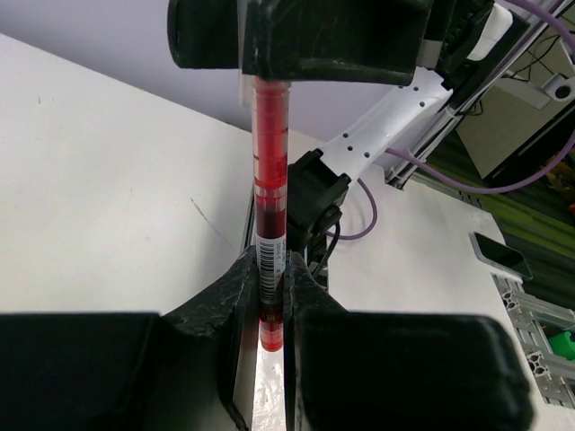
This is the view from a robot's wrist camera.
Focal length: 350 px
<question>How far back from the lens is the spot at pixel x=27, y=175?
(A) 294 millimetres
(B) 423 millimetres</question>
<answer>B</answer>
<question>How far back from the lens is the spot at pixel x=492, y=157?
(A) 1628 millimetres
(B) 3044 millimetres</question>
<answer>B</answer>
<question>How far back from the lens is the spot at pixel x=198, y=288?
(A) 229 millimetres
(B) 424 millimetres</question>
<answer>B</answer>
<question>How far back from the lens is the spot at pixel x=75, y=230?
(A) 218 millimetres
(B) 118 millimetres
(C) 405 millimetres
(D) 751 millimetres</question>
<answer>C</answer>
